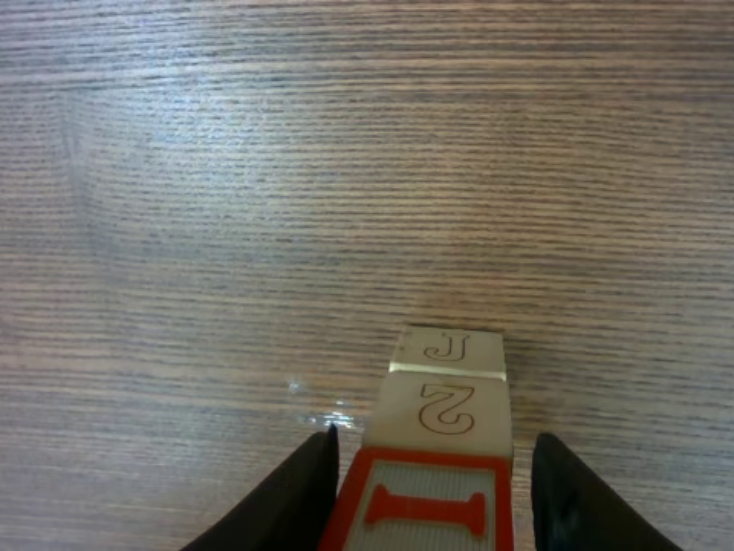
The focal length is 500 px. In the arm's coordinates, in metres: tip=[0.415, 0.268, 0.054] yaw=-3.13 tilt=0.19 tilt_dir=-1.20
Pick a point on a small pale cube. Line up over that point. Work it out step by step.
Small pale cube: at (433, 351)
Where the gripper would land: (433, 456)
Error right in the picture ≈ -0.003 m
Error up in the picture ≈ 0.004 m
Picture right, in the arm's axes = (cos(yaw), sin(yaw)) = (cos(-3.13), sin(-3.13)) = (-1.000, -0.012)
Picture up, in the arm's axes = (-sin(yaw), cos(yaw)) = (0.012, -1.000)
Move = error right * picture right + error up * picture up = -0.003 * (-1.000, -0.012) + 0.004 * (0.012, -1.000) = (0.003, -0.004) m
Goal = tip + move = (0.415, 0.268) + (0.003, -0.004) = (0.418, 0.264) m
Length of the move = sqrt(0.003^2 + (-0.004)^2) = 0.005 m
Lined up before moving (within 0.02 m)? 0.005 < 0.02, so yes
